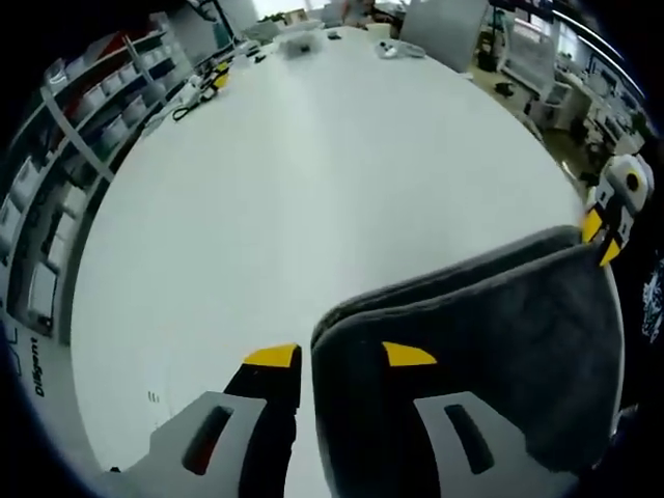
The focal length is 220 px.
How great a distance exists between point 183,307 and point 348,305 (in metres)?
0.18

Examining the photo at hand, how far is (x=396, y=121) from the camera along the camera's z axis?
25.3 cm

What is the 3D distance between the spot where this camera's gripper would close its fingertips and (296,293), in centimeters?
6.3

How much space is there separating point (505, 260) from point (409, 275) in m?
0.09

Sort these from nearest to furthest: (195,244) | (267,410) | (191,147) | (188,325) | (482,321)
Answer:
1. (267,410)
2. (482,321)
3. (188,325)
4. (195,244)
5. (191,147)

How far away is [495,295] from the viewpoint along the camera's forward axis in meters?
0.13

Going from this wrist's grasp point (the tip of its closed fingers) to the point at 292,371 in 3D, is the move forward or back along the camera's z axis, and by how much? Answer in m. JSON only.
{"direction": "back", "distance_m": 0.044}

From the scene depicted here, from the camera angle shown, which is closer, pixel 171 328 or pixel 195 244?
pixel 171 328

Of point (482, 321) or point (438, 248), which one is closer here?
point (482, 321)

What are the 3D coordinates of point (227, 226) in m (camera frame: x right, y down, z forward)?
(-0.121, -0.025, 0.225)

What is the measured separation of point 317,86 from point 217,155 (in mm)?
234

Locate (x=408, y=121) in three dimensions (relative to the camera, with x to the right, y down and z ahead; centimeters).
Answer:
(9.8, -17.1, 25.0)

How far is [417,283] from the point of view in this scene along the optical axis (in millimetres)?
154

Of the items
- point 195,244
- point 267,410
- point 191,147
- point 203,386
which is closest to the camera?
point 267,410

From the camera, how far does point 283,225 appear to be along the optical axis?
0.21 m

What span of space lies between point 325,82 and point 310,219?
1.119 ft

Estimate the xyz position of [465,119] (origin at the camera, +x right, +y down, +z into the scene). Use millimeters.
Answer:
(189, -188, 239)

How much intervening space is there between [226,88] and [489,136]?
726mm

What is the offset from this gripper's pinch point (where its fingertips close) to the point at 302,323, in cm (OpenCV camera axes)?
(-2.4, 0.9, 4.3)

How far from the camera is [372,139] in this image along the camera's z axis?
243mm

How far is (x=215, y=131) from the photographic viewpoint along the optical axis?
35.2cm

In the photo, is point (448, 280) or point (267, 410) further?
point (448, 280)

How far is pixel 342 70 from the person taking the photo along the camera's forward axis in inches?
14.80

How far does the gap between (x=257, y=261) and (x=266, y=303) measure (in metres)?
0.04

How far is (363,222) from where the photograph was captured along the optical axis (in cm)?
19.5

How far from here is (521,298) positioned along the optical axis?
0.13 m

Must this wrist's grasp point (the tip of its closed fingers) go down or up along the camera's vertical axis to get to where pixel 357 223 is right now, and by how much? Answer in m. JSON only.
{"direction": "up", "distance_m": 0.073}
